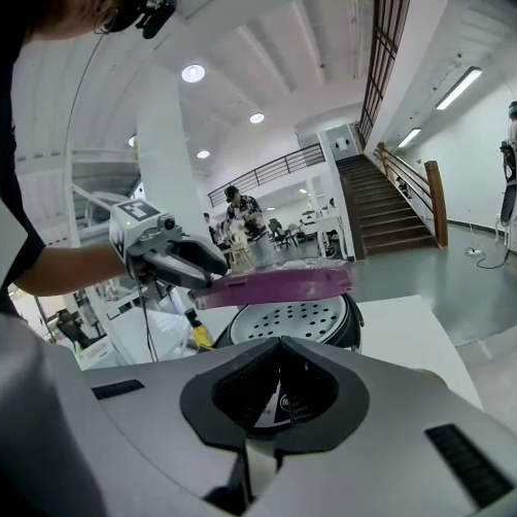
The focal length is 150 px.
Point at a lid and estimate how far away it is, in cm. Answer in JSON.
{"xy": [315, 279], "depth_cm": 16.0}
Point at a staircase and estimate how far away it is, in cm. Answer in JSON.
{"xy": [390, 226], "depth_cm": 245.7}
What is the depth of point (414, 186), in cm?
233.8
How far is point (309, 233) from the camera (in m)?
5.694
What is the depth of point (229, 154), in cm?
628.1
